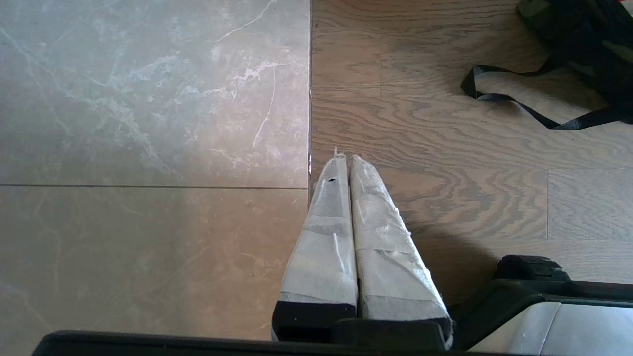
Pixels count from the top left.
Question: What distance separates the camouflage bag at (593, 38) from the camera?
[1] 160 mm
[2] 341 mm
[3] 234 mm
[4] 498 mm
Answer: 4

